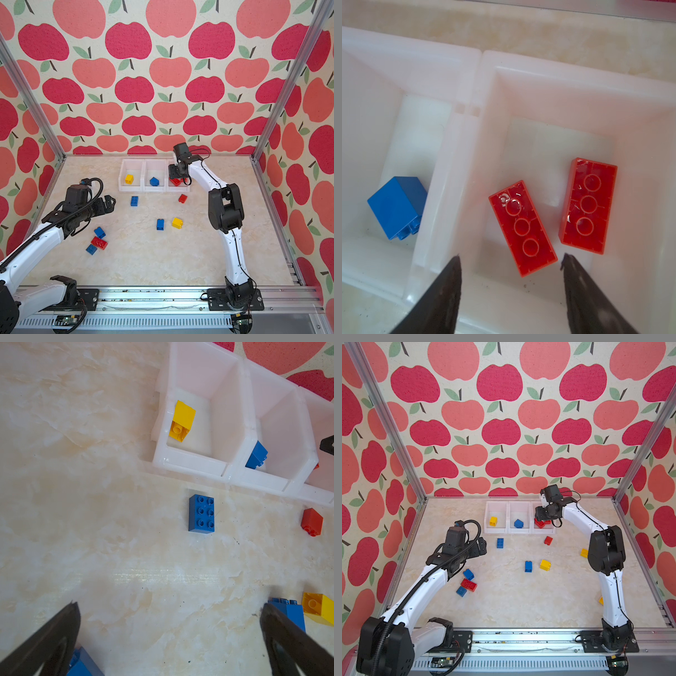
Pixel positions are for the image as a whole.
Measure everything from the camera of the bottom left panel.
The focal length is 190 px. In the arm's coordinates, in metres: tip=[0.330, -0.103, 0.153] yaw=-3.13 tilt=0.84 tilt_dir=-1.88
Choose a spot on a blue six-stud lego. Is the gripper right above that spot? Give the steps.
Blue six-stud lego: pixel (201, 513)
Spot straight below the gripper: (127, 589)
Offset right in the image ≈ 0.093 m
Offset up in the image ≈ 0.090 m
Image right, in the arm's axes = (cos(yaw), sin(yaw)) = (cos(-3.13), sin(-3.13)) = (-1.000, -0.012)
Image up, in the arm's axes = (-sin(yaw), cos(yaw)) = (0.012, -1.000)
Move = offset right × image right + offset up × image up = 0.093 × (-1.000, -0.012) + 0.090 × (0.012, -1.000) = (-0.092, -0.091) m
Goal = tip + move = (0.330, -0.103) + (-0.092, -0.091) = (0.238, -0.194) m
Distance to move = √((-0.092)² + (-0.091)²) = 0.129 m
Lined up (within 0.02 m)? 0.129 ≥ 0.02, so no
